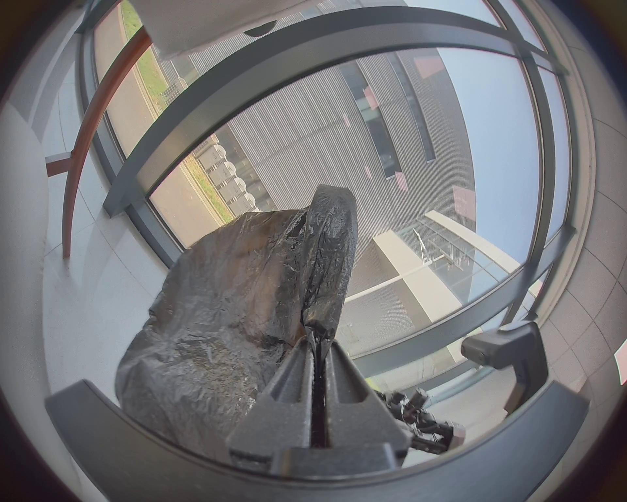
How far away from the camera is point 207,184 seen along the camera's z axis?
0.52m

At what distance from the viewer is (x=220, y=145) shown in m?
0.46

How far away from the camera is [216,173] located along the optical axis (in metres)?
0.51

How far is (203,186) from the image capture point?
51.7 centimetres

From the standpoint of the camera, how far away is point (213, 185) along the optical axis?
0.53 metres

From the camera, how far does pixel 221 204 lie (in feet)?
1.85

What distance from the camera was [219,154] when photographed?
478 millimetres
